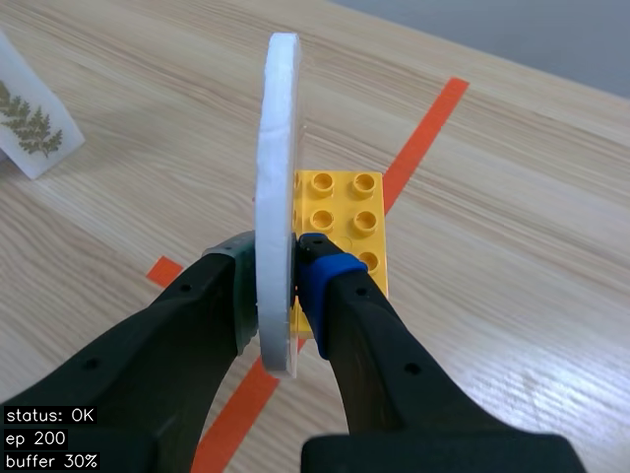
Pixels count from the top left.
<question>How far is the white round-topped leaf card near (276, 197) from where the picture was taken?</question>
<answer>3 inches</answer>
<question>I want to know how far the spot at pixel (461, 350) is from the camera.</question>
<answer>10 inches</answer>
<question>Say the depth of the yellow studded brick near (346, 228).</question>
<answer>6 inches</answer>
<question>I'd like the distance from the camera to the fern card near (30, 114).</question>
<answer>11 inches</answer>
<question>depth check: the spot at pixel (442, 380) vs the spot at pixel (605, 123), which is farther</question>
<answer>the spot at pixel (605, 123)</answer>
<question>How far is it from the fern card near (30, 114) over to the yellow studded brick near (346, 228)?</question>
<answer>11 inches</answer>
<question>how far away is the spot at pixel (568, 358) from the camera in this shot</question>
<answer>10 inches</answer>
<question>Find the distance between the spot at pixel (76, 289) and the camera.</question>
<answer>10 inches</answer>
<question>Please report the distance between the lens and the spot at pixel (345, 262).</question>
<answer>4 inches</answer>
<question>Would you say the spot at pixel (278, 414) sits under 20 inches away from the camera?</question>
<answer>yes</answer>
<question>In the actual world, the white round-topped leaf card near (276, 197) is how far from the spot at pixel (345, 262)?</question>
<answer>1 inch</answer>
